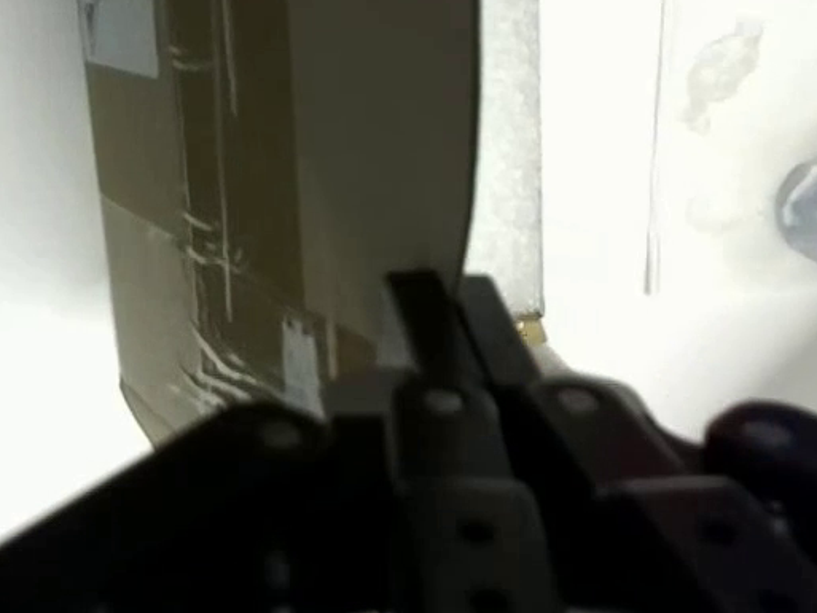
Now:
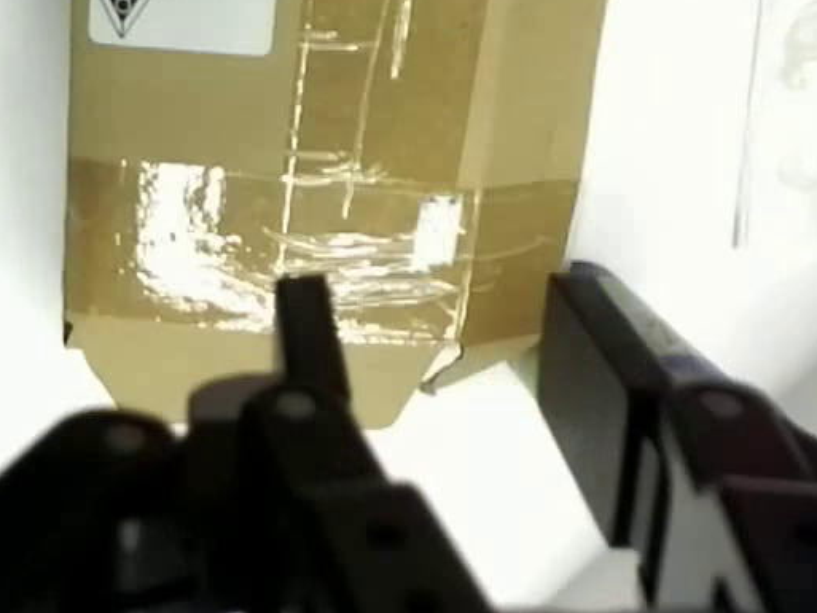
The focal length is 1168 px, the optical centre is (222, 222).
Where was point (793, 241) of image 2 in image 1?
[708, 285]
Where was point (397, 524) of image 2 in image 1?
on the gripper
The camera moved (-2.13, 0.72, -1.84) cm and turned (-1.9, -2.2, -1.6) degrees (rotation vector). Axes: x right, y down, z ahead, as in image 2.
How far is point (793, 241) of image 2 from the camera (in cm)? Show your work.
Same point in image 1: (708, 285)
Lens distortion: small
Without the rotation = (708, 285) rotated by (1.9, 2.2, 1.6) degrees = (759, 261)
Parallax in x = 759 − 793 = -34 px
Pixels from centre = 759 − 222 = 537 px
Depth = (focal length × move right − pixels from centre × move ahead) ÷ parallax = (1168 × (-2.13) − 537 × (-1.84)) ÷ (-34) = (-2487.84 − (-988.08)) ÷ (-34) = -1499.76 ÷ (-34) = 44.1 cm
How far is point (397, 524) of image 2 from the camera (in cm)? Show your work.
Same point in image 1: it moves with the camera, so can't triangulate
Estimated depth ≈ 9.9 cm
